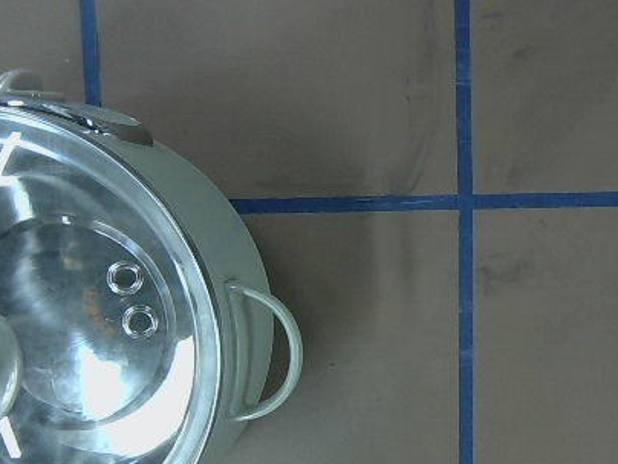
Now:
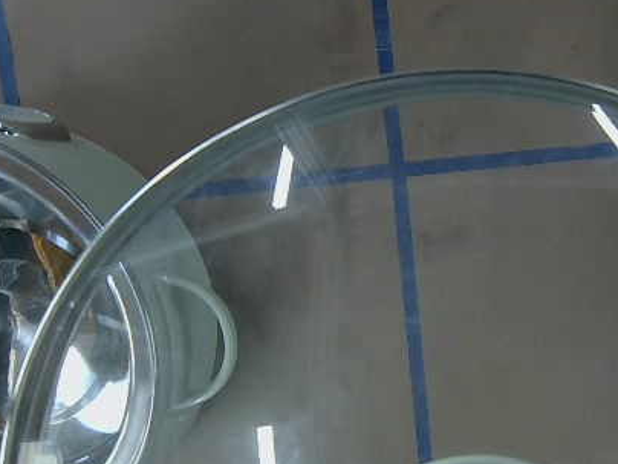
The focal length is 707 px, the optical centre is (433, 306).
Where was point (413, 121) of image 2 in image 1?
[486, 156]
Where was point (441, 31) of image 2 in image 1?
[520, 70]
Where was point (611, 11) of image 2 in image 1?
out of view
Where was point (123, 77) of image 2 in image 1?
[205, 89]
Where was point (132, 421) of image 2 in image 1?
[192, 429]
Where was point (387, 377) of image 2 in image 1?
[436, 409]
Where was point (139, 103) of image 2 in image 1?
[218, 116]
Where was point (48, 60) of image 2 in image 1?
[134, 67]
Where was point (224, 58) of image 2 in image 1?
[305, 80]
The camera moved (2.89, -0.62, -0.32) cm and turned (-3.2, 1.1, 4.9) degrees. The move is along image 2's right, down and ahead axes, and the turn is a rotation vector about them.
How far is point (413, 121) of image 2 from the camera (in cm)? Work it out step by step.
Match in image 1: (486, 156)
Lens distortion: small
Without the rotation = (486, 156) rotated by (3.2, -1.1, -4.9) degrees = (458, 111)
Shift in x = 458 − 413 = 45 px
Pixels from centre = 458 − 433 = 25 px
Depth = (focal length × move right − pixels from centre × move ahead) ÷ shift = (707 × 2.89 − 25 × (-0.32)) ÷ 45 = (2043.23 − (-8)) ÷ 45 = 2051.23 ÷ 45 = 45.6 cm
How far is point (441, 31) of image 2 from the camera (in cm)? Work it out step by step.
Match in image 1: (520, 70)
Lens distortion: small
Without the rotation = (520, 70) rotated by (3.2, -1.1, -4.9) degrees = (485, 20)
Shift in x = 485 − 441 = 44 px
Pixels from centre = 485 − 433 = 52 px
Depth = (focal length × move right − pixels from centre × move ahead) ÷ shift = (707 × 2.89 − 52 × (-0.32)) ÷ 44 = (2043.23 − (-16.64)) ÷ 44 = 2059.87 ÷ 44 = 46.8 cm
